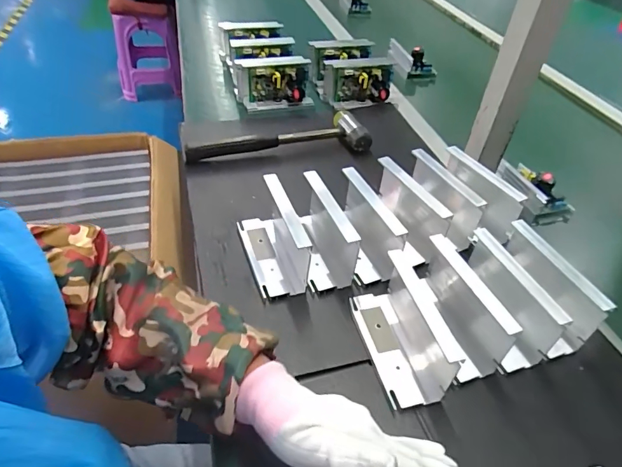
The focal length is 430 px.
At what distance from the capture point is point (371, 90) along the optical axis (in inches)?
31.92

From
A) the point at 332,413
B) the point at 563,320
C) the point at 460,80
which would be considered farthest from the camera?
the point at 460,80

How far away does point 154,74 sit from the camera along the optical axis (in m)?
2.289

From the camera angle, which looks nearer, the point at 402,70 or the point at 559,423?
the point at 559,423

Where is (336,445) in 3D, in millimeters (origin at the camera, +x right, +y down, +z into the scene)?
(16, 133, 268)

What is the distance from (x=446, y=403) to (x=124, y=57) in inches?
91.54

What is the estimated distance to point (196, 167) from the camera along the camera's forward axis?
646mm

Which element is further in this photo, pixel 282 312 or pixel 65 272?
pixel 282 312

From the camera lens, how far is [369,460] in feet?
0.823

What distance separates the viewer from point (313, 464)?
272 millimetres

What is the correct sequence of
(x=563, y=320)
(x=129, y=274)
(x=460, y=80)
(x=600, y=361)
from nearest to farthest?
1. (x=129, y=274)
2. (x=563, y=320)
3. (x=600, y=361)
4. (x=460, y=80)

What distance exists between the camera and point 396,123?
0.783 meters

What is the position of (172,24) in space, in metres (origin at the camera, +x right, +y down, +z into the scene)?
(-0.679, -1.021, 2.081)

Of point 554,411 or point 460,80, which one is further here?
point 460,80

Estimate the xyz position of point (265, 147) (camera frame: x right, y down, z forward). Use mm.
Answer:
(-72, -136, 677)

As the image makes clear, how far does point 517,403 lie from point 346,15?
1246mm

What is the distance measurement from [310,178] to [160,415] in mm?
510

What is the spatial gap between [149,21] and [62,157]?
1.489 m

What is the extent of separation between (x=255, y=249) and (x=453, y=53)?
3.716 ft

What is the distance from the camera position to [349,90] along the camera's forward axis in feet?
2.667

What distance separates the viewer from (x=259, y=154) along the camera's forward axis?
671mm

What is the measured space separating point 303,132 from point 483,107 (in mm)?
269

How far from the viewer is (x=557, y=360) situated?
1.428 feet
